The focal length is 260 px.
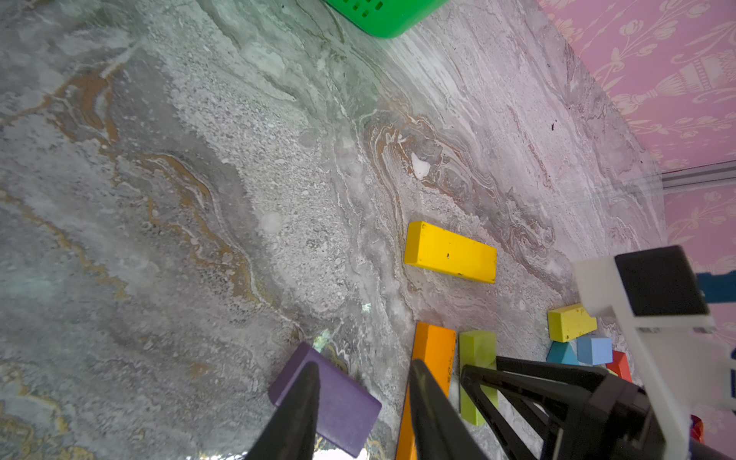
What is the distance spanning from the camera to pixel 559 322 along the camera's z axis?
27.8cm

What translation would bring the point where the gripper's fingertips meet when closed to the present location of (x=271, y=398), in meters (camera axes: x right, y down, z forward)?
(-0.048, 0.032, 0.037)

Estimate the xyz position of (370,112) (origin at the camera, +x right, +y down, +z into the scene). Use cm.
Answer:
(0.4, -7.9, 19.2)

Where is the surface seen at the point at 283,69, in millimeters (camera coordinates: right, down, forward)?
(-51, -91, 160)

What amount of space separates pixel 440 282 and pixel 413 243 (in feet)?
0.153

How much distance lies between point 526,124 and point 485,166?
109mm

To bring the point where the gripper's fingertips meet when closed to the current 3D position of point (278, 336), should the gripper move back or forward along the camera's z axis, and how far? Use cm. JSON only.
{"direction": "forward", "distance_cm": 4.8}

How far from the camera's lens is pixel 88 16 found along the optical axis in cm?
11.6

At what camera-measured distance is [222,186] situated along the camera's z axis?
0.136m

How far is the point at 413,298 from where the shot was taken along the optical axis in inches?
7.66

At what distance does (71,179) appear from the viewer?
0.108m

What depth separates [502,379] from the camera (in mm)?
172

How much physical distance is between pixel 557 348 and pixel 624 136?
1.548 ft

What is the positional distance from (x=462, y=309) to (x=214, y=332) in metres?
0.183

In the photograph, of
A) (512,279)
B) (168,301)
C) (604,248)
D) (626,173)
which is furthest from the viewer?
(626,173)

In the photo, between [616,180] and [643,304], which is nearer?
[643,304]

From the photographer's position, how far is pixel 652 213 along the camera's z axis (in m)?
0.546

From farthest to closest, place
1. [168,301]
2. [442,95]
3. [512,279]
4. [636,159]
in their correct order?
[636,159] → [512,279] → [442,95] → [168,301]

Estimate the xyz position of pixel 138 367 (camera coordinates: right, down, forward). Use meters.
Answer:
(-0.099, 0.058, 0.112)

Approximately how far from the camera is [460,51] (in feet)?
0.845

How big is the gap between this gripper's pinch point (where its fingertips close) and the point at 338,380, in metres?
0.057

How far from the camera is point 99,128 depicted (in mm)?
114

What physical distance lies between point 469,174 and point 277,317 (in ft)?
0.659

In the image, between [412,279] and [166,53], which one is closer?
[166,53]

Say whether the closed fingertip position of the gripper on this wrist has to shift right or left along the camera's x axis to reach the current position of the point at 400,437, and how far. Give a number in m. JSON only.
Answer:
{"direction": "right", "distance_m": 0.024}

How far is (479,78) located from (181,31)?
0.259 m

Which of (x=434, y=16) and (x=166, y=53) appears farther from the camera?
(x=434, y=16)
